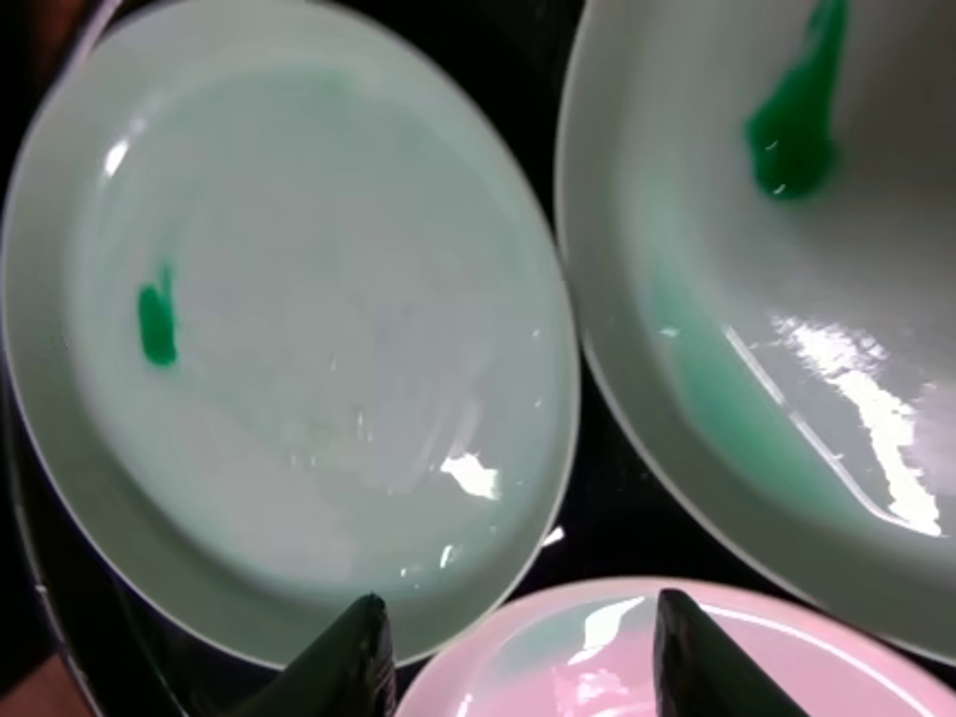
(1) How far does the TCP still need to travel forward to reach the level of the plate at pixel <292, 349>?
Solution: 0.121 m
(2) In order to align with the plate at pixel <292, 349>, should the arm translate left or right?
Solution: left
